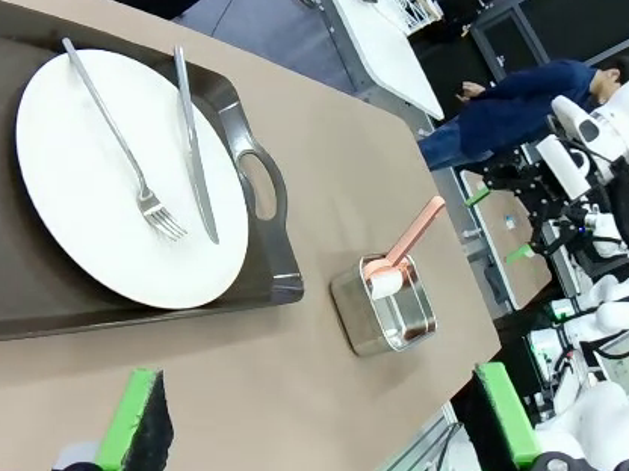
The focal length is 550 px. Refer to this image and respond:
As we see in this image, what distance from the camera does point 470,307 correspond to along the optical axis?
1.13 m

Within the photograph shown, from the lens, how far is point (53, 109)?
407 mm

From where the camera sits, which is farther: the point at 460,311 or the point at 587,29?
the point at 587,29

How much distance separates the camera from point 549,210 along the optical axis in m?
0.65

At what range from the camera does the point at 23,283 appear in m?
0.35

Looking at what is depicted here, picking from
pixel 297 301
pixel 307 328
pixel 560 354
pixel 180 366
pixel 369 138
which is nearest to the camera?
pixel 180 366

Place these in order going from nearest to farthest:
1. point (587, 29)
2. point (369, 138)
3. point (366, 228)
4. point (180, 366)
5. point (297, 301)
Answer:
point (180, 366) < point (297, 301) < point (366, 228) < point (369, 138) < point (587, 29)

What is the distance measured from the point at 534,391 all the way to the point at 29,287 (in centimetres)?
198.6

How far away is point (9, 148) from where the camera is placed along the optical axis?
1.230ft

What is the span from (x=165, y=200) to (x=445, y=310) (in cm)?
65.3

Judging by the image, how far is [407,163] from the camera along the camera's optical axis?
45.95 inches

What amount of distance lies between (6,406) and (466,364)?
0.84 m

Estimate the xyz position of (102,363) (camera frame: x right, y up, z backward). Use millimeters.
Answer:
(-156, -95, -377)

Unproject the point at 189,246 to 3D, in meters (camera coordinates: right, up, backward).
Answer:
(-0.113, -0.010, -0.489)

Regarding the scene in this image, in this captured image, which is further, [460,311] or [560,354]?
[560,354]

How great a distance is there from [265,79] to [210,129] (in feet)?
0.80

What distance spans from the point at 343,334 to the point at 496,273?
1.66 meters

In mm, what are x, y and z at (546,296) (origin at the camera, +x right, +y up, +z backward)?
(1216, -323, -2695)

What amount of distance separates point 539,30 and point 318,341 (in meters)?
4.38

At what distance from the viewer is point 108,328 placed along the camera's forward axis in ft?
1.21

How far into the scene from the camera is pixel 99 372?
1.220 feet

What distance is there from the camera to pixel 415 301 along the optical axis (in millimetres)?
797

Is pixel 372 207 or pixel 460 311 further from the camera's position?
pixel 460 311
